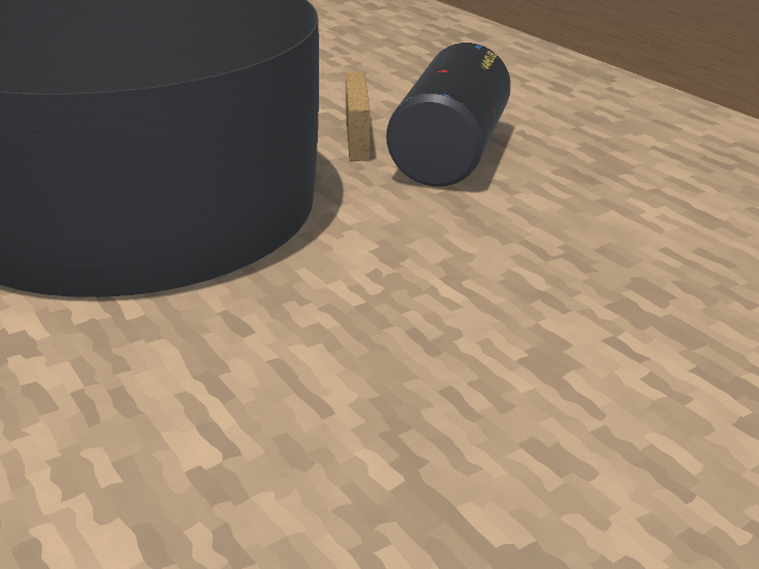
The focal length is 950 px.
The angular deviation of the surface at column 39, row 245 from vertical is 5°.
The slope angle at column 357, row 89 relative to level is 0°.
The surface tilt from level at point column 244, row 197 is 86°.
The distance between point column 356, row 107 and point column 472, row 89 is 0.084 meters.
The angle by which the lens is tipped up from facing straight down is 58°.
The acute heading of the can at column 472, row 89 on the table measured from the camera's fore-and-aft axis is 16°.
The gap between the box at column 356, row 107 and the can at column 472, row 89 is 0.020 meters.
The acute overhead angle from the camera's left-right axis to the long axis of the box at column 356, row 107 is 87°.
